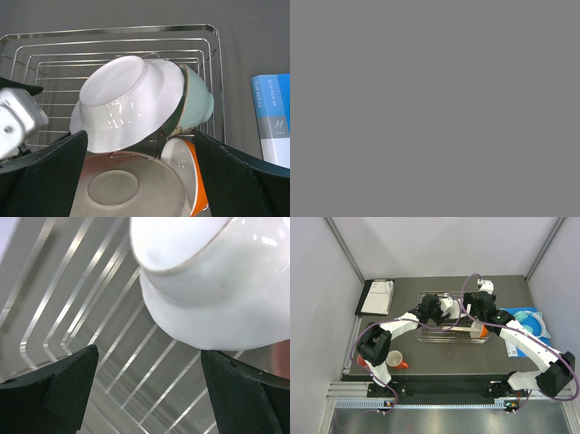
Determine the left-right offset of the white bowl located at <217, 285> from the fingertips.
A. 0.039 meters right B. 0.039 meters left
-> A
